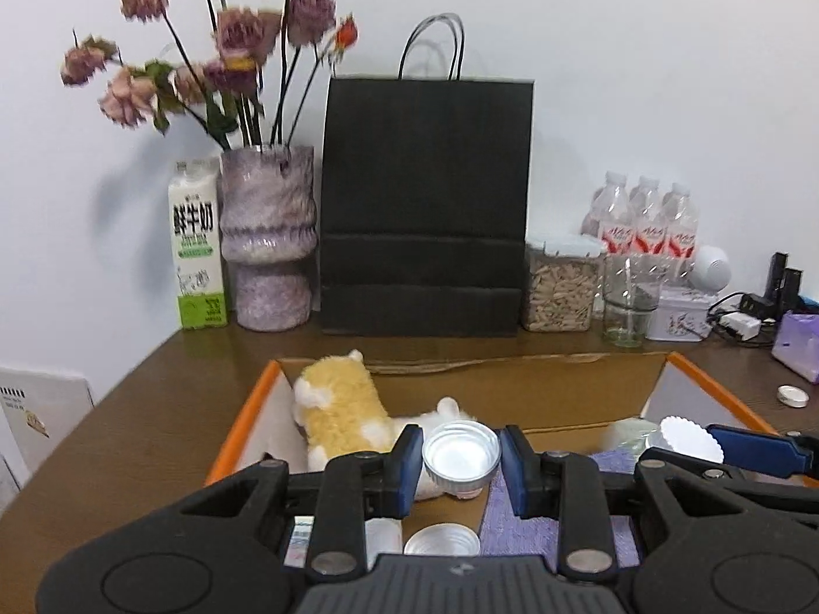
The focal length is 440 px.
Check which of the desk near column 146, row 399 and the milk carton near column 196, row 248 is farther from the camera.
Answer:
the milk carton
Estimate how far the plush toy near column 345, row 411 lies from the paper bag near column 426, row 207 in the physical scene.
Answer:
~32.3 cm
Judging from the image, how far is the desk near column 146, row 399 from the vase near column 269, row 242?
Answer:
~24.0 cm
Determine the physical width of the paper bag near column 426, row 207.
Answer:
~25.3 cm
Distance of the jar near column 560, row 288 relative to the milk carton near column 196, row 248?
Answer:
~49.6 cm
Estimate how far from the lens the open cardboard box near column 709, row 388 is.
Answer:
~29.8 cm
